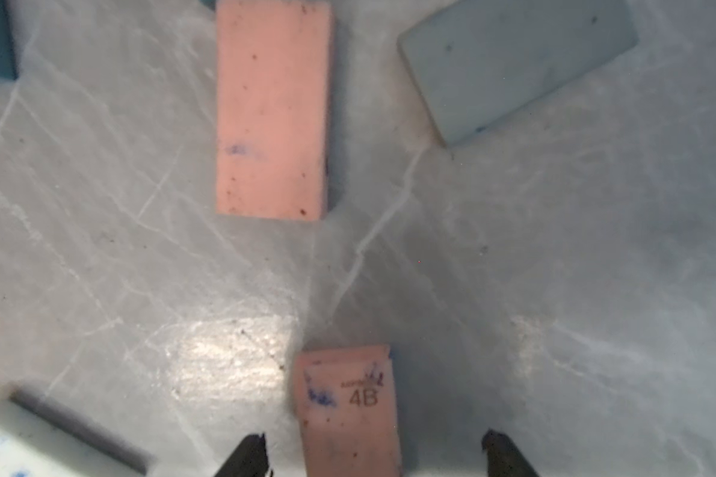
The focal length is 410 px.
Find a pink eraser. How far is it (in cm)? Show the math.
Position in the image: (355, 456)
Endpoints: (302, 446), (399, 436)
Apparent span = sqrt((399 - 302)**2 + (446 - 436)**2) = 98 px
Physical span ~ 2.4 cm
Depth = focal length * physical span / apparent span = 410 * 2.4 / 98 = 10.0 cm
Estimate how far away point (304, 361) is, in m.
0.103
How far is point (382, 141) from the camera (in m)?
0.098
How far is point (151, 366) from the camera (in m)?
0.110
